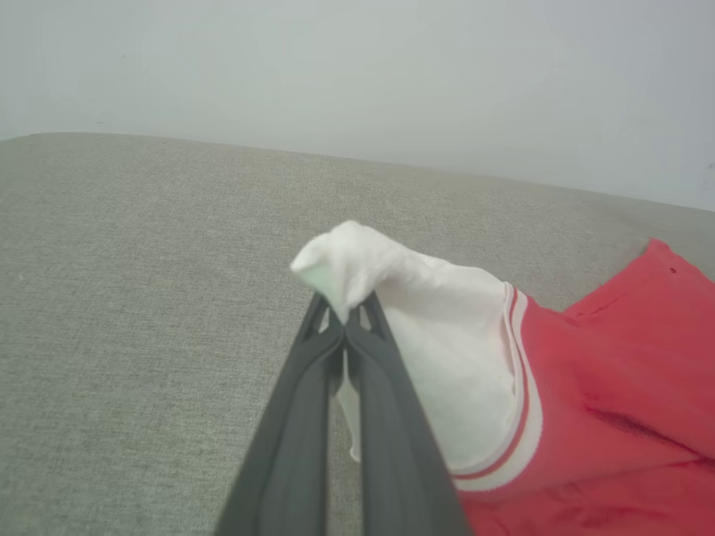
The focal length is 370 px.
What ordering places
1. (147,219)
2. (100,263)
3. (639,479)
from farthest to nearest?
(147,219)
(100,263)
(639,479)

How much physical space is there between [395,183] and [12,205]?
1.156 feet

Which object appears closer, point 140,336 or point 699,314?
point 140,336

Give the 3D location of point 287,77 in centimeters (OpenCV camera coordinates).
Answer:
(-10.8, -29.5, 55.3)

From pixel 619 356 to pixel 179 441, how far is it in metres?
0.268

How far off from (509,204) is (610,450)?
27.7 centimetres

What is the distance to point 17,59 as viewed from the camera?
0.528 metres

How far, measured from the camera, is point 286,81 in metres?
0.558

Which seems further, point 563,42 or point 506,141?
point 506,141

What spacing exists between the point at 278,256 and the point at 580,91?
58.8cm

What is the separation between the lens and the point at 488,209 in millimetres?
387

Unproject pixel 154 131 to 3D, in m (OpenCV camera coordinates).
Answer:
(-0.343, -0.231, 0.605)

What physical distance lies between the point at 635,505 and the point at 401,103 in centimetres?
56.3

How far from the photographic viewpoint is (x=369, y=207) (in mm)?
354

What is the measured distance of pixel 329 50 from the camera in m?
0.529

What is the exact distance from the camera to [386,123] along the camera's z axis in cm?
60.4

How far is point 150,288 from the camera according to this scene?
0.797 feet

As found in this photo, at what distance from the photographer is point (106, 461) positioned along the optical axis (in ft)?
0.557

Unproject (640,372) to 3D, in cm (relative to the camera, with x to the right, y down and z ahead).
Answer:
(18.3, 6.8, 23.0)

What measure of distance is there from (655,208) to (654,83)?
0.264 meters

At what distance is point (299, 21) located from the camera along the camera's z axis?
0.505 metres

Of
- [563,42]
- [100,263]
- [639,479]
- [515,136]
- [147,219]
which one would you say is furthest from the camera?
[515,136]

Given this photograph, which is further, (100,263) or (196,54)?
(196,54)
